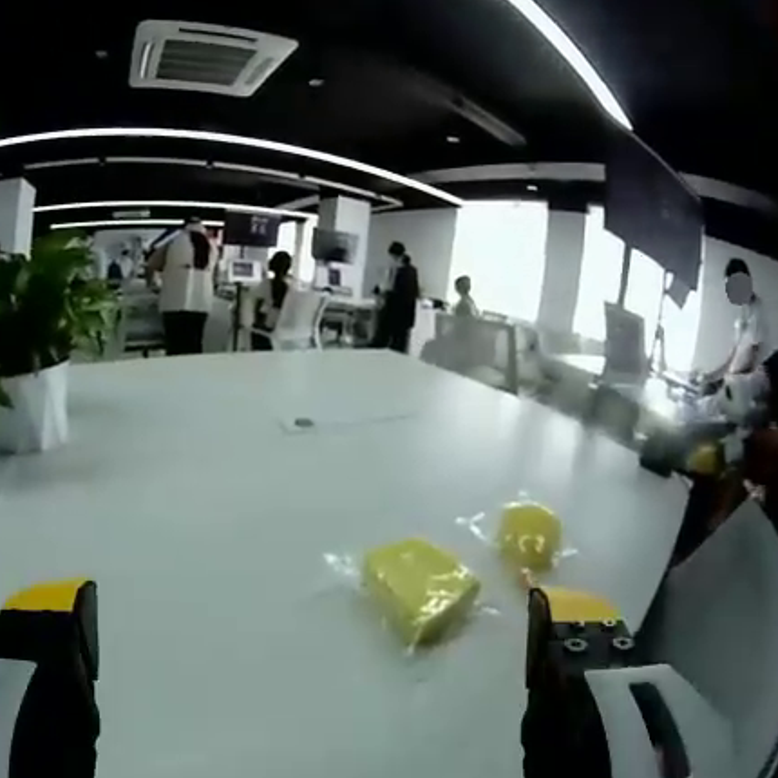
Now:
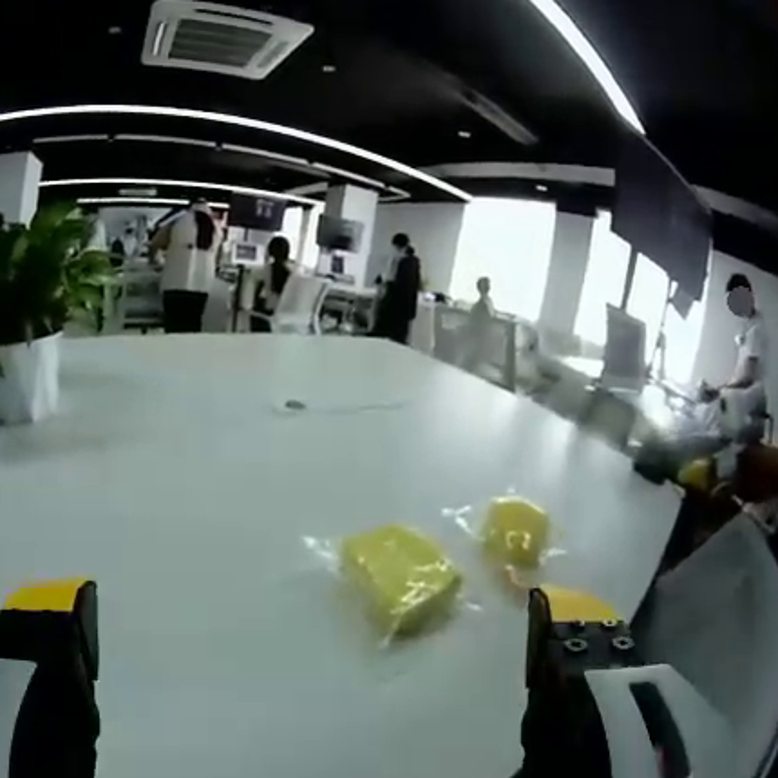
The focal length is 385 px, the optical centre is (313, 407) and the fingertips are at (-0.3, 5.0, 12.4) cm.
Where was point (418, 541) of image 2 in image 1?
[435, 551]
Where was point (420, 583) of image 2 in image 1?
[440, 592]
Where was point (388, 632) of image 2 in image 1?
[411, 641]
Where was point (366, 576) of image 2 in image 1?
[386, 589]
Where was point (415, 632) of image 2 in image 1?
[436, 640]
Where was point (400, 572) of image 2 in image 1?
[419, 583]
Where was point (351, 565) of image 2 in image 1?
[372, 579]
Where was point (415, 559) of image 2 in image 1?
[432, 569]
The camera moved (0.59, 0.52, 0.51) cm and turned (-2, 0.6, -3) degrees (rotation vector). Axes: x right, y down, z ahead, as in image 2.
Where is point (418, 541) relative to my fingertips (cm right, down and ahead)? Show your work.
Same point in image 1: (435, 551)
Lens distortion: too large to triangulate
Depth ≈ 30.8 cm
Right of the camera ≈ 9.0 cm
Down from the camera ≈ 11.6 cm
From the fingertips = (right, down, depth) − fingertips = (9.0, 11.6, 30.8) − (-0.3, 5.0, 12.4) = (9.3, 6.6, 18.4) cm
Would closing now pinch that exact spot? no
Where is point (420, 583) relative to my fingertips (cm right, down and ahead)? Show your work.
Same point in image 1: (440, 592)
Lens distortion: too large to triangulate
Depth ≈ 26.4 cm
Right of the camera ≈ 8.2 cm
Down from the camera ≈ 13.5 cm
From the fingertips = (right, down, depth) − fingertips = (8.2, 13.5, 26.4) − (-0.3, 5.0, 12.4) = (8.5, 8.5, 14.0) cm
Would closing now pinch that exact spot? no
